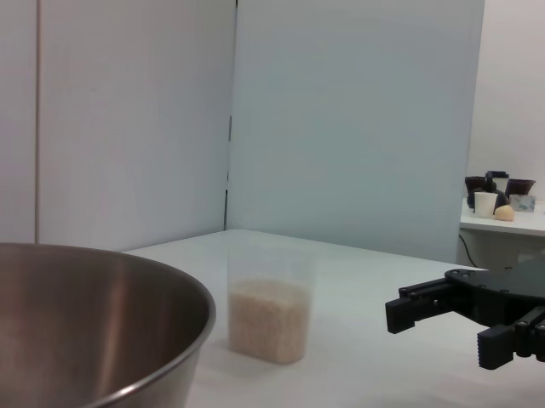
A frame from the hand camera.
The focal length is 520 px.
depth check: the spot at <121, 250> beyond the bowl @ <103, 323>? yes
Tell me the distance from the camera to the spot at <536, 245>. 1604 mm
I want to know how far the grain cup @ <268, 310> is from the bowl @ <103, 323>. 112 mm
Tell me if the grain cup @ <268, 310> is nearer to the camera than 200 mm. no
Give me the range from the camera to the spot at <180, 232>. 819 mm
am i right that the spot at <247, 297> is further from camera than the spot at <168, 183> no
